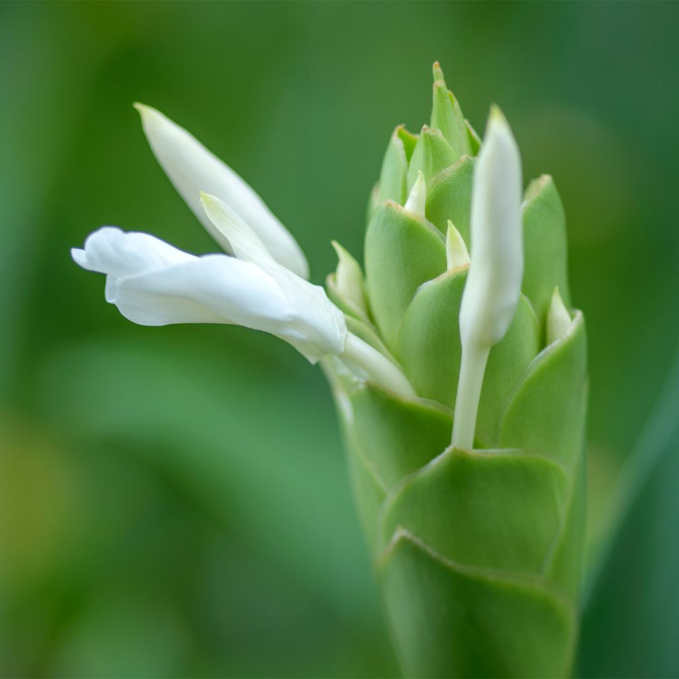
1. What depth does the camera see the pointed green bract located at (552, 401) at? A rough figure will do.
About 26 cm from the camera.
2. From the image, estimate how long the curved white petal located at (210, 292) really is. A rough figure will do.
5 cm or so.
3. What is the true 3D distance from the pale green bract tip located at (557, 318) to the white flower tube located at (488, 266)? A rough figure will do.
approx 5 cm
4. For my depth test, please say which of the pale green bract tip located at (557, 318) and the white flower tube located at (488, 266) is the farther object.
I'd go with the pale green bract tip.
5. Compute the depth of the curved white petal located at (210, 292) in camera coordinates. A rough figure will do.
It's about 22 cm away.
